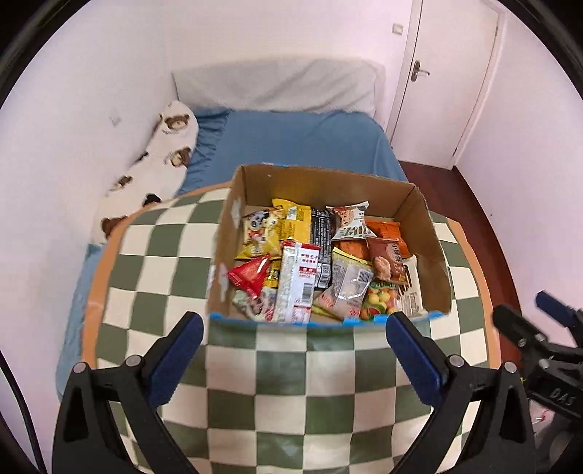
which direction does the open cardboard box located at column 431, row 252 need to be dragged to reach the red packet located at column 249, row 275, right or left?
left
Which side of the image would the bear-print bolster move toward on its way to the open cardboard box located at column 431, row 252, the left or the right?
right
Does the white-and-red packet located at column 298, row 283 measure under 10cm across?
yes
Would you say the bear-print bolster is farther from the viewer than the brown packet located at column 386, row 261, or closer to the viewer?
farther
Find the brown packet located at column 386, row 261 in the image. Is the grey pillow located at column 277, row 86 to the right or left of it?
left
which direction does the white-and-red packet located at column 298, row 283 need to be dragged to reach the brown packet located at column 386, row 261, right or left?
right
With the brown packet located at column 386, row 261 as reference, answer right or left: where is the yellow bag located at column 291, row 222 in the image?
left
